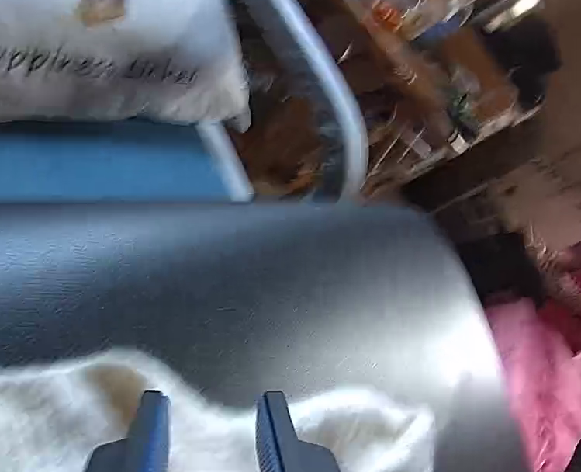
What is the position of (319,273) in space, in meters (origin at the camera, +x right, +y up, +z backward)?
(0.016, -0.021, -0.264)

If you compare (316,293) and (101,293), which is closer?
(101,293)

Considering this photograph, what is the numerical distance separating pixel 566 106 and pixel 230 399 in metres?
2.888

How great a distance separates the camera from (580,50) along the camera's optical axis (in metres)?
2.163

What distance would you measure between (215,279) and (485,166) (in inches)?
108.50

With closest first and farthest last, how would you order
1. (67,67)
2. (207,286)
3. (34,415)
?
(34,415)
(207,286)
(67,67)

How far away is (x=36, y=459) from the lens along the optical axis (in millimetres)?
106

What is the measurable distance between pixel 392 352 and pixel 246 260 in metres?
0.126

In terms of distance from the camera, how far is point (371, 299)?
0.297 metres

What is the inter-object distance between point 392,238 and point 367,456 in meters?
0.201

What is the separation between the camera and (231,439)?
0.163m

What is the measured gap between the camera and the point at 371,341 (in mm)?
276

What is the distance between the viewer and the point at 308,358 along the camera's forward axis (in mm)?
225

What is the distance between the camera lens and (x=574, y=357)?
4.418ft

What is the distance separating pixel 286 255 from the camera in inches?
9.72

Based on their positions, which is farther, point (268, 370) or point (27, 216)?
point (268, 370)

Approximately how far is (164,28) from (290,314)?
0.362 metres

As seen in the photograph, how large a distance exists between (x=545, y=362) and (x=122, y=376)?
138.5cm

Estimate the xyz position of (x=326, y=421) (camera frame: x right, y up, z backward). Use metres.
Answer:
(0.017, -0.076, -0.186)

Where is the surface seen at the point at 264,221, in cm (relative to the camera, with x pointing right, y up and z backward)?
(-1.3, 0.7, -24.4)

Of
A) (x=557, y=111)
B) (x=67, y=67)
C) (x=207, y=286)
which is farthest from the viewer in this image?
(x=557, y=111)

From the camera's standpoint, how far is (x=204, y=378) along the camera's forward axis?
6.75 inches

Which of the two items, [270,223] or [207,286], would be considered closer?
[207,286]
